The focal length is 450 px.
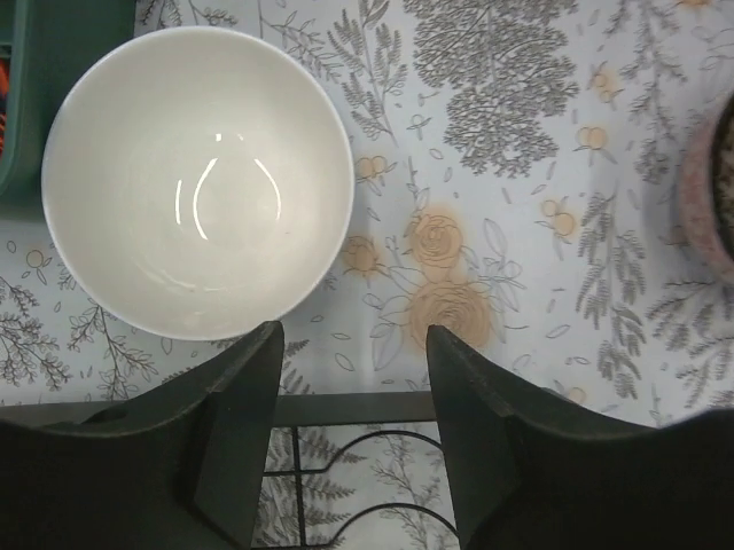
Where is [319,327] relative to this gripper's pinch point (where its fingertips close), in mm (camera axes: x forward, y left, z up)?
(82, 18, -7)

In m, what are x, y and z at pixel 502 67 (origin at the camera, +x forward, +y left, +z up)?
(0.231, -0.075, 0.110)

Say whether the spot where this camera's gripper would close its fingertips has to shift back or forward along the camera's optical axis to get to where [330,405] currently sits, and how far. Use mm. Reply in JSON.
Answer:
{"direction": "forward", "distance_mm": 70}

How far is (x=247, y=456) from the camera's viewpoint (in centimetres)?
10.5

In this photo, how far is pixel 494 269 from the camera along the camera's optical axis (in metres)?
0.231

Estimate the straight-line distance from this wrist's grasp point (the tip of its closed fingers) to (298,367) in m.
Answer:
0.091

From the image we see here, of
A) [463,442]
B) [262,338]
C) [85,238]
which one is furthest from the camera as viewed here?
[85,238]

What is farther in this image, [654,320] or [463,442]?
[654,320]

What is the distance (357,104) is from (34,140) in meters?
0.142

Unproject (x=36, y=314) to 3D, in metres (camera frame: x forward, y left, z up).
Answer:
(0.231, 0.167, -0.018)

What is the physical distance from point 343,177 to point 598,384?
17.1 centimetres

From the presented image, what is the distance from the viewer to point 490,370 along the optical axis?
0.329 ft

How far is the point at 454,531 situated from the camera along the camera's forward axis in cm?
22.9

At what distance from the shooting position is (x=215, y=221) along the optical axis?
0.230 metres

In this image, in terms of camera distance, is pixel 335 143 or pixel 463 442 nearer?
pixel 463 442

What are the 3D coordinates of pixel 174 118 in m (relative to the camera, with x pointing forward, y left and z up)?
(0.205, 0.084, 0.074)

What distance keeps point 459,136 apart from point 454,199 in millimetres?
33

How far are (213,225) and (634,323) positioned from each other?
223 mm

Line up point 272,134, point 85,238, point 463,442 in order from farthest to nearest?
point 272,134
point 85,238
point 463,442

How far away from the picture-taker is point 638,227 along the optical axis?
231 mm

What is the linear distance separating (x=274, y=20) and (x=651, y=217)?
22.1 centimetres

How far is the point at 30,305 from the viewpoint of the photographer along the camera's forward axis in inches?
9.09

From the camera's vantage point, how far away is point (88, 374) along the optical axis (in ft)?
0.758

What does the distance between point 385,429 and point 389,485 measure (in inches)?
1.15

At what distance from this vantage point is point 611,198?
23.1 cm

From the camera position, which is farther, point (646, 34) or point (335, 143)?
point (646, 34)

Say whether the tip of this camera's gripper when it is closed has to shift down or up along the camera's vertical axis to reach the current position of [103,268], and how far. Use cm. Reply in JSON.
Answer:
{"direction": "up", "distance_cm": 2.2}
